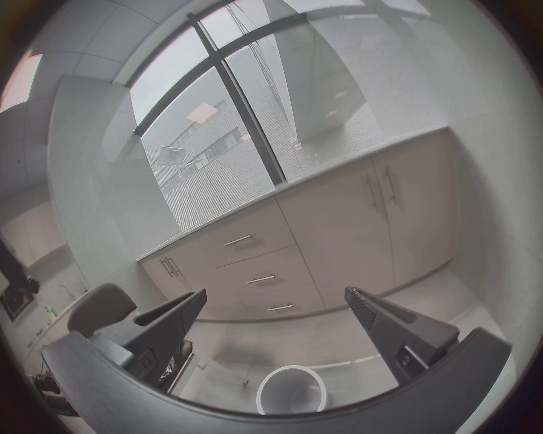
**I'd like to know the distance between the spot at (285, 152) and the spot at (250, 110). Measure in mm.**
It's about 383 mm.

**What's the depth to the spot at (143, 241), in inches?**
It's 40.1 in away.

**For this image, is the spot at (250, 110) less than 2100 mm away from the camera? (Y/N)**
Y

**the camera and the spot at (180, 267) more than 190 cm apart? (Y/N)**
N

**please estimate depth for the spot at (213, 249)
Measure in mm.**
Roughly 690 mm from the viewpoint.

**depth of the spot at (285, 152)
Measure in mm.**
948 mm.

